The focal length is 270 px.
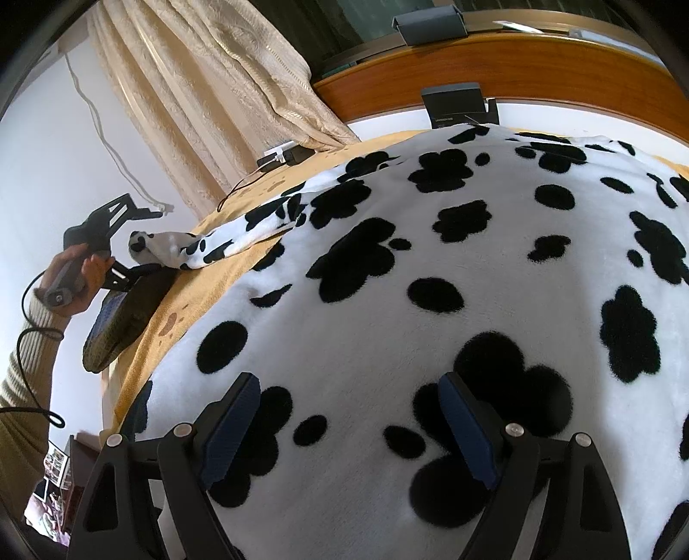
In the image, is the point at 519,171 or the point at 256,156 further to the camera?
the point at 256,156

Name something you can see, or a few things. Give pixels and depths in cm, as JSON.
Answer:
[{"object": "table cover", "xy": [215, 276], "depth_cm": 29.8}, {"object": "fleece garment", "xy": [431, 267], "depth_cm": 15.5}, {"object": "sweater", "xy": [125, 319], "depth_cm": 29.5}]

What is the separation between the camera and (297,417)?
12.1cm

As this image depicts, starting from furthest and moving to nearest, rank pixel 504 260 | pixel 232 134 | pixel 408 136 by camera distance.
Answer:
pixel 232 134, pixel 408 136, pixel 504 260

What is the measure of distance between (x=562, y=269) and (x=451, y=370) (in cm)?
9.0

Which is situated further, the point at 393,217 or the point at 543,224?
the point at 393,217

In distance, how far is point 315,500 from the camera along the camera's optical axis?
0.090 metres

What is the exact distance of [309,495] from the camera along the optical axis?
0.302 feet

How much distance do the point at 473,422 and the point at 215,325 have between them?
6.96 inches

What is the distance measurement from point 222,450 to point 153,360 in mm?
250

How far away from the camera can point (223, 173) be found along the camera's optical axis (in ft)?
2.475

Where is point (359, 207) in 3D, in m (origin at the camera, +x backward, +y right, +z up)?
(-0.225, 0.010, 0.083)

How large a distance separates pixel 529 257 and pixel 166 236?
47.3 centimetres

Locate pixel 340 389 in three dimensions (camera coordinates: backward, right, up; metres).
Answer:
(-0.124, -0.004, -0.042)

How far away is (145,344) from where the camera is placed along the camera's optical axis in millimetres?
269

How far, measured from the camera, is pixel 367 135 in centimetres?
47.3

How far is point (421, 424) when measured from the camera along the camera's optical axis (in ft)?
0.323

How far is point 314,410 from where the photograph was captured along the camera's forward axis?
121 mm
